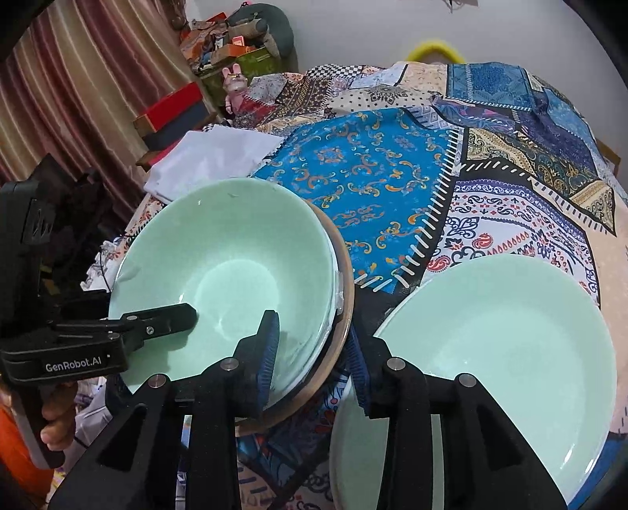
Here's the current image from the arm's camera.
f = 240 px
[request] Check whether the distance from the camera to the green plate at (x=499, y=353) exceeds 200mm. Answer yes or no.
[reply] No
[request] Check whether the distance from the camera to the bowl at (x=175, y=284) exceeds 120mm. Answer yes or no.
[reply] Yes
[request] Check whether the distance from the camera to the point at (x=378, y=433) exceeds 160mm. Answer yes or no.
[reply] No
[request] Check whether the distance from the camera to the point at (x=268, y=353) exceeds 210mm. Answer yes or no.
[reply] No
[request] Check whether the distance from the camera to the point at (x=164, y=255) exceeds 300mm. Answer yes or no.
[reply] No
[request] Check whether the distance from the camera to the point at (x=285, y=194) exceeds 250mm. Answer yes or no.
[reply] No
